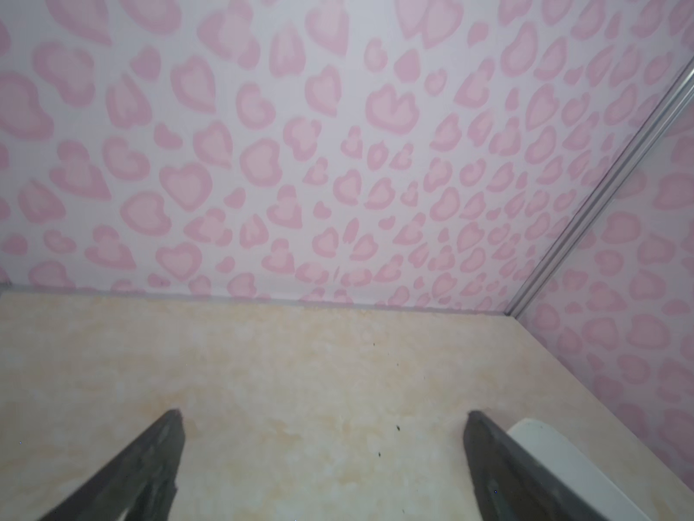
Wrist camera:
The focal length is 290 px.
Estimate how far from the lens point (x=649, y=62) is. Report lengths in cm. Around 62.1 cm.
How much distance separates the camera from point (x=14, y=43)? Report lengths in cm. Roughly 29.2 cm.
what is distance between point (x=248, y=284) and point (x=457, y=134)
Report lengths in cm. They're about 47.8 cm apart.
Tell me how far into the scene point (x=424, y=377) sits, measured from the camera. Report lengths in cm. Maybe 55.7 cm.
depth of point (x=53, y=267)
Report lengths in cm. 41.9 cm or so.
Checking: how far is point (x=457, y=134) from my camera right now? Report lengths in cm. Roughly 56.1 cm from the viewpoint.
